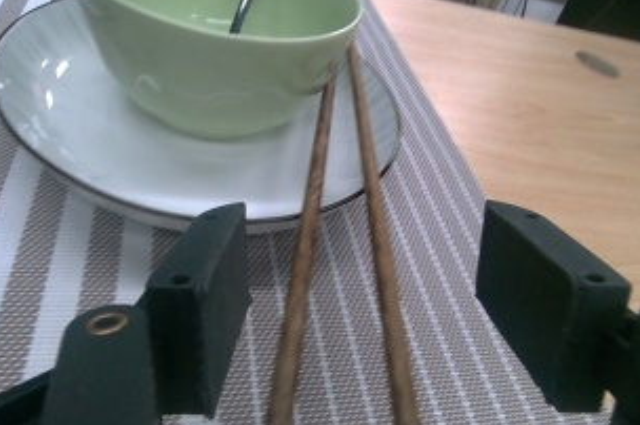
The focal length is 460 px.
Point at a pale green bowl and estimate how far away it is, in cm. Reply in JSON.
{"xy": [224, 83], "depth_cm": 17.0}
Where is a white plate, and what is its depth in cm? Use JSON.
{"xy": [158, 173], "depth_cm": 19.4}
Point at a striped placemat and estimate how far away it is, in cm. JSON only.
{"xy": [1, 257], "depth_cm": 15.7}
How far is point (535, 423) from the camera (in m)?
0.169
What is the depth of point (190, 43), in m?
0.154
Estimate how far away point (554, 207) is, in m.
0.269
